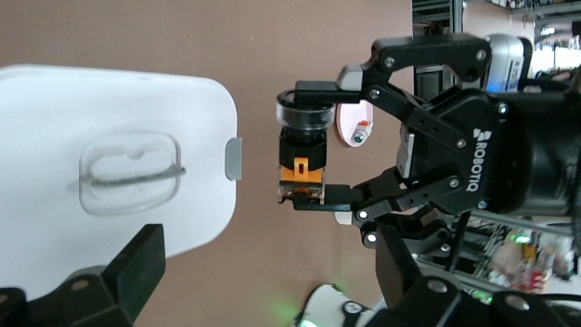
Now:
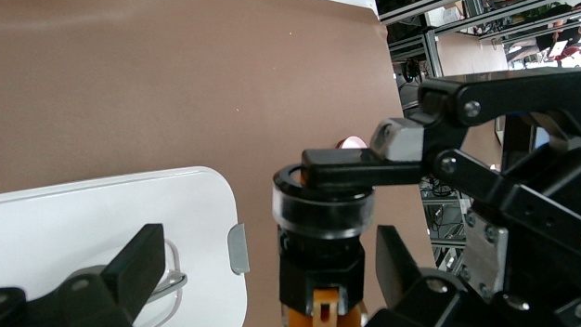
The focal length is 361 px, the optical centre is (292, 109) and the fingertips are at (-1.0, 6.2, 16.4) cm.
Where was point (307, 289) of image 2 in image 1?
[292, 156]
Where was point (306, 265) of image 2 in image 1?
[292, 143]
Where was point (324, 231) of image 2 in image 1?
[302, 126]
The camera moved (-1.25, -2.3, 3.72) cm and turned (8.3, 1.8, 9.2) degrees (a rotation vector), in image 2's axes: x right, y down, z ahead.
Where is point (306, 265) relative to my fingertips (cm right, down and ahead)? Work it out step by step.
Match in image 1: (292, 143)
Lens distortion: small
With the camera's turn undone = (292, 143) rotated by (-8.3, -1.8, -9.2) degrees = (290, 197)
Parallax in y = 197 − 265 = -68 px
Pixels from centre = 197 − 109 = 88 px
Depth = (focal length × move down − pixels from centre × move ahead) / parallax = (361 × (-2.3) − 88 × 3.72) / (-68) = (-830.3 − 327.36) / (-68) = -1157.66 / (-68) = 17.0 cm
Right of the camera = (x − centre x) × depth / focal length = (306 − 292) × 17.0 / 361 = 0.7 cm
Down from the camera = (y − centre y) × depth / focal length = (265 − 109) × 17.0 / 361 = 7.3 cm
From the fingertips = (right, down, depth) − fingertips = (0.7, 7.3, 17.0) − (-1.0, 6.2, 16.4) = (1.7, 1.1, 0.6) cm
Between the fingers? maybe
